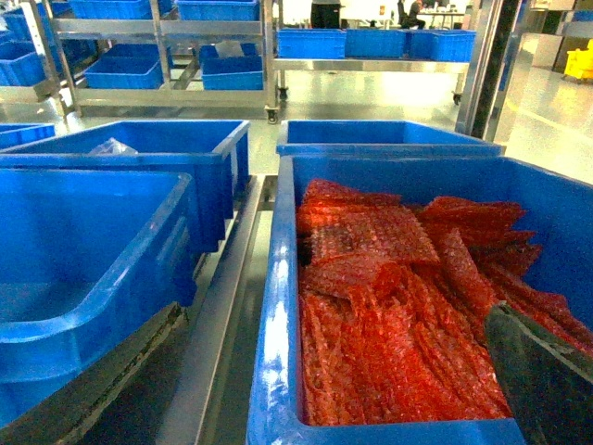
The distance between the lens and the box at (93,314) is 19.6 cm.
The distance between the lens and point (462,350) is 28.7 cm.
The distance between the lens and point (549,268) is 46.0 cm.
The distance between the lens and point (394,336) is 28.3 cm.
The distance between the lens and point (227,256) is 57.7 cm.
